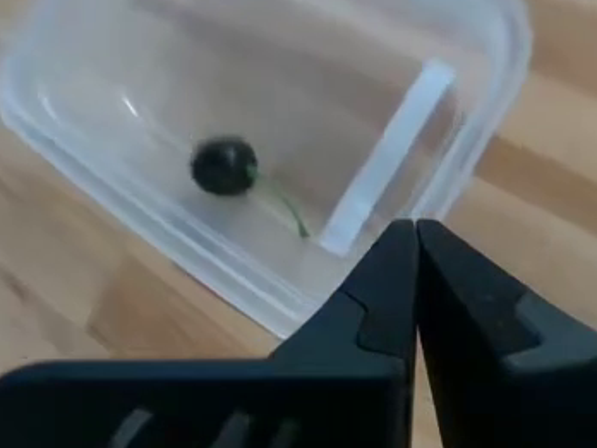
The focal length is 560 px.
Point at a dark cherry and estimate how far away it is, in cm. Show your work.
Location: (225, 160)
Endpoints: (191, 166), (256, 166)
Size in the image = 256 - 191 = 65 px
Actual size ≈ 2.8 cm
Distance from the camera = focal length · actual size / size in the image = 560 · 2.8 / 65 = 24.1 cm
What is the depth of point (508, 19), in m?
0.217
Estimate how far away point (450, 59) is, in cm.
22.0
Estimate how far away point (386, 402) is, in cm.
3.5
